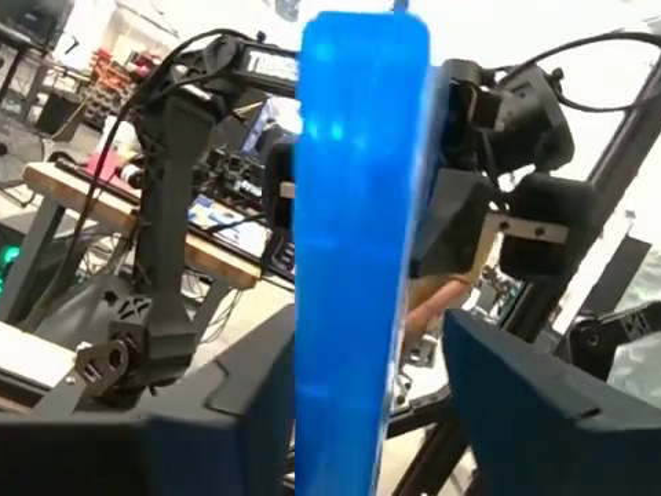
Could you figure out which of the spot at pixel (393, 188) and the spot at pixel (172, 83) is farther away? Return JSON.
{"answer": "spot at pixel (172, 83)"}
Determine whether the spot at pixel (313, 68) is located at a distance greater than 0.03 meters from the camera. Return JSON.
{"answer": true}
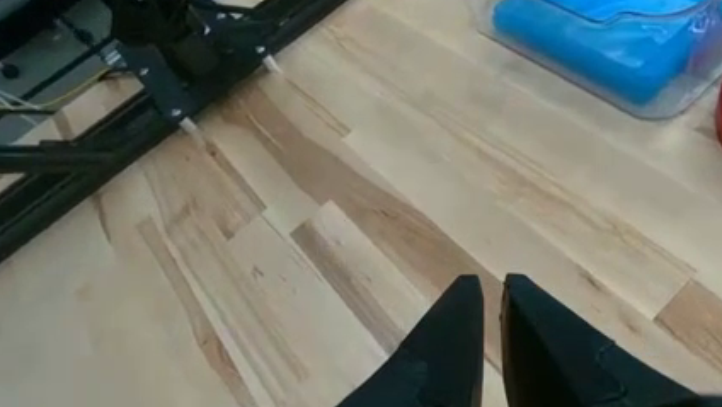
Could you figure out which of the spot at pixel (103, 305) and the spot at pixel (654, 349) is farther away? Return JSON.
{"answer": "spot at pixel (103, 305)"}
Determine whether the spot at pixel (307, 0) is located at a distance greater than 0.5 meters from the camera. Return JSON.
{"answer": true}
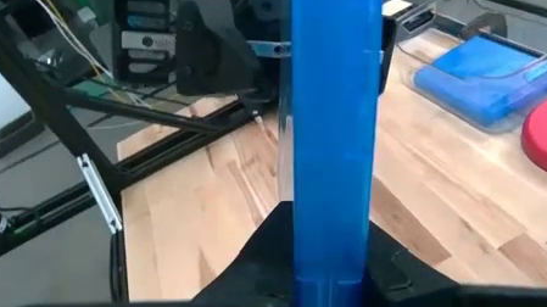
Could you figure out which of the spot at pixel (5, 178) and the spot at pixel (390, 22) is farther away? Return JSON.
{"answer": "spot at pixel (5, 178)"}
Determine whether the spot at pixel (484, 230) is located at a distance greater than 0.68 meters from the camera. Return JSON.
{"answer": false}
